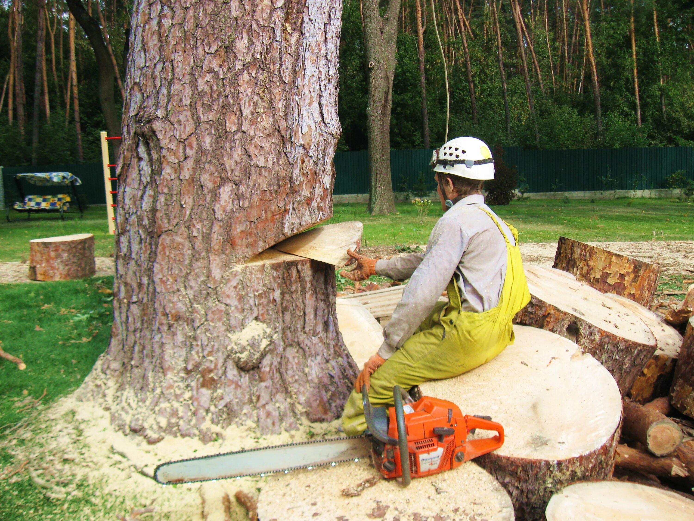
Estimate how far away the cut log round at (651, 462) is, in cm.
277.3
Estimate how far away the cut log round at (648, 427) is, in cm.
278.3
